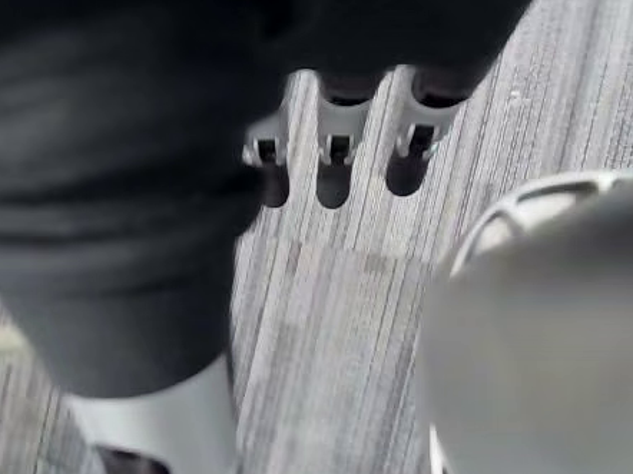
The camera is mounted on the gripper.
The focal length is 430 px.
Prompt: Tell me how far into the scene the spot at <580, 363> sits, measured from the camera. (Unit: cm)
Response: 10.1 centimetres

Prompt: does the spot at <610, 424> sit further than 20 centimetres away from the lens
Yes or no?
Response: no

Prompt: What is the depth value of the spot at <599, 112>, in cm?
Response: 53.3 centimetres

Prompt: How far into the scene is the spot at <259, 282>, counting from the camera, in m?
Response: 0.632 metres

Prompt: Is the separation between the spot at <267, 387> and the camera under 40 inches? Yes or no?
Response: yes

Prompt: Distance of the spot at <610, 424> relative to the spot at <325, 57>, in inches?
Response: 3.8 inches

